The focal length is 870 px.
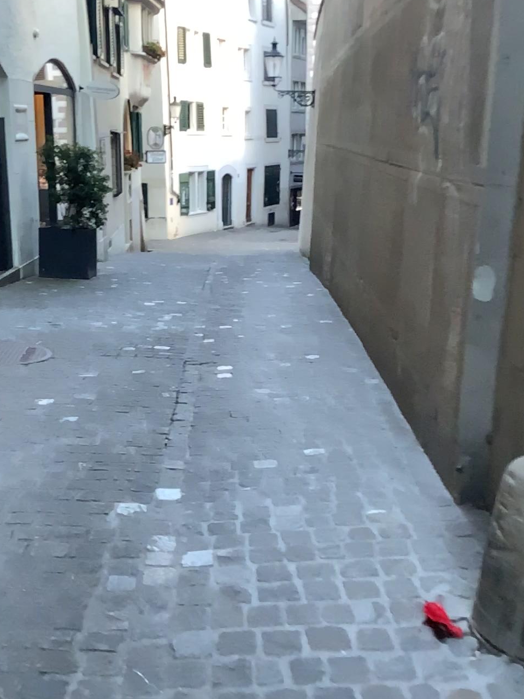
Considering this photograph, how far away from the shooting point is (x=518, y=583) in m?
2.18

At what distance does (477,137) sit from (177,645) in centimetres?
190

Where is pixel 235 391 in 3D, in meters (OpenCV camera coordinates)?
(-0.15, 0.23, 4.84)

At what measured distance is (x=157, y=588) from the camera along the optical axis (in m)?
2.58

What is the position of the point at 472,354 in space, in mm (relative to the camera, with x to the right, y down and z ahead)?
(731, 17, 3015)

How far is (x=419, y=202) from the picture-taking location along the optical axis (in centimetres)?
410

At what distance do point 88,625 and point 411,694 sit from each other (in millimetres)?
877

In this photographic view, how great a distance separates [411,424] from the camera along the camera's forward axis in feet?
13.3

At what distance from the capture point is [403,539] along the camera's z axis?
9.41 feet

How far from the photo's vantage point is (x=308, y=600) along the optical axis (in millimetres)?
2498

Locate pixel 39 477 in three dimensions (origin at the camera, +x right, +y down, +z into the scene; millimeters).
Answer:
(-875, 501, 3428)

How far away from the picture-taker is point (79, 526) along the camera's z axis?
2.98 meters

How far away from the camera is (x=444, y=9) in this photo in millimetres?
3355

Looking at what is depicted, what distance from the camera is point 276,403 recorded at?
4.58 meters
